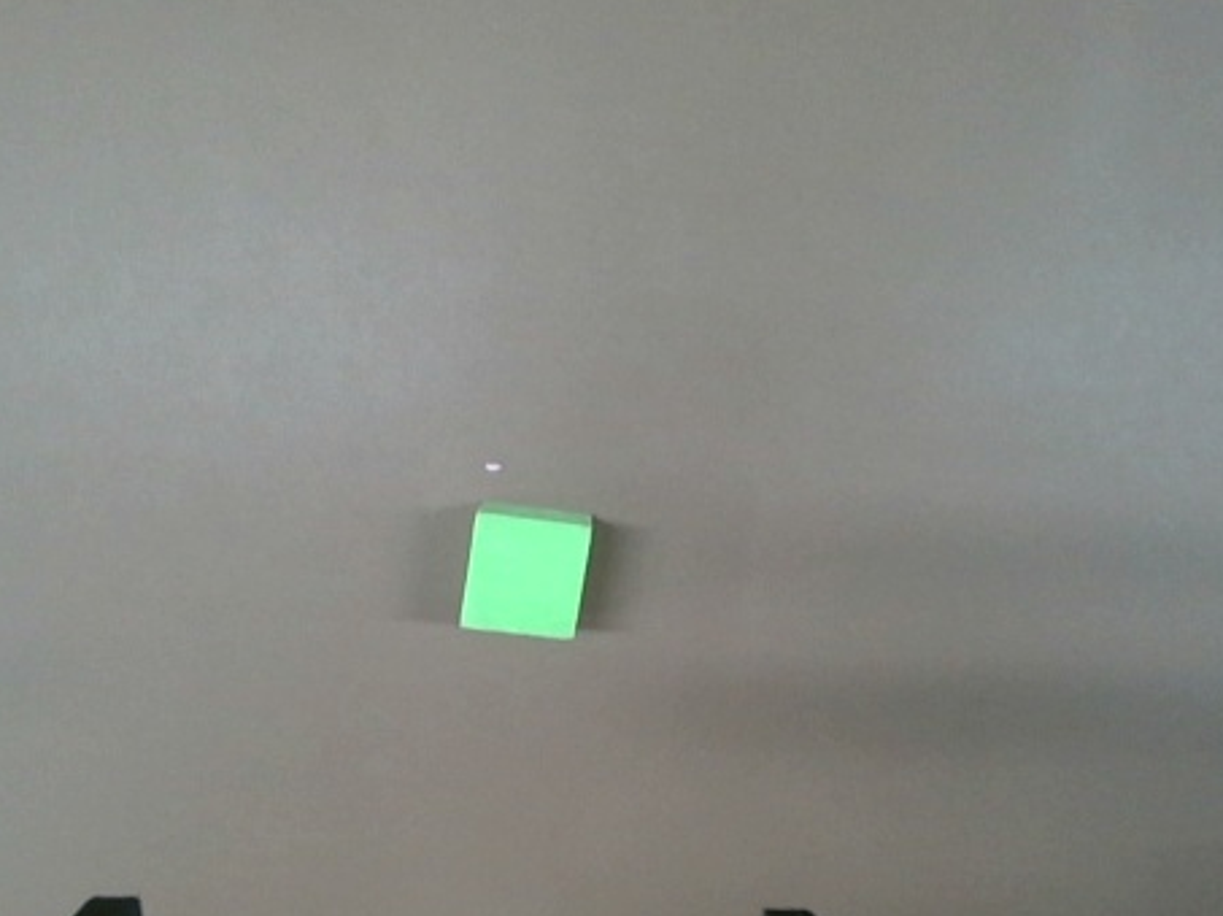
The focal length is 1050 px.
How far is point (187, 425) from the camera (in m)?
0.59
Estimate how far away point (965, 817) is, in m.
0.60
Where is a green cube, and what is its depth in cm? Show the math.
Position in the image: (530, 552)
Endpoints: (518, 633), (535, 509)
Size in pixels = sqrt((535 - 518)**2 + (633 - 509)**2) = 125 px
Physical size ~ 6.4 cm
Distance = focal length * physical size / size in pixels = 1050 * 6.4 / 125 = 53.8 cm
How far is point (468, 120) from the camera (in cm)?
55.8
